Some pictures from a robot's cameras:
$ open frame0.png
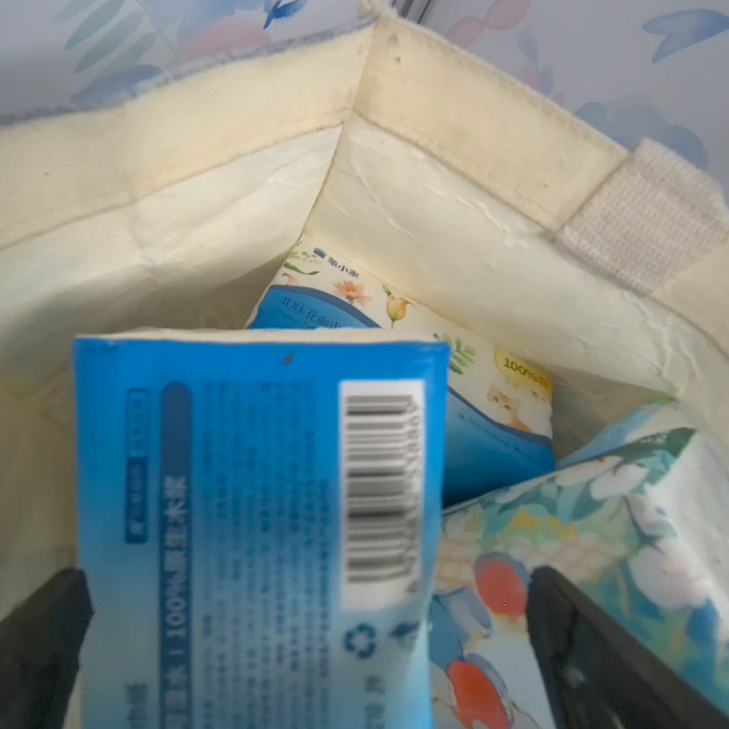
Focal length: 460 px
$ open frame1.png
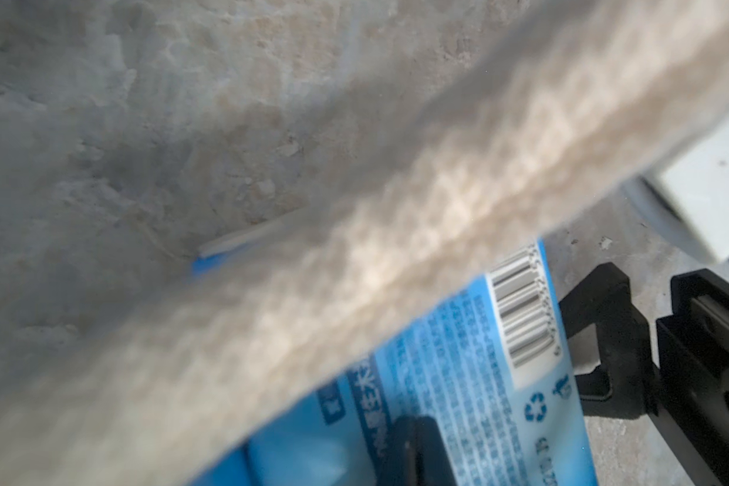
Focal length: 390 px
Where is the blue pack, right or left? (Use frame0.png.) left
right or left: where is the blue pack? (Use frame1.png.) right
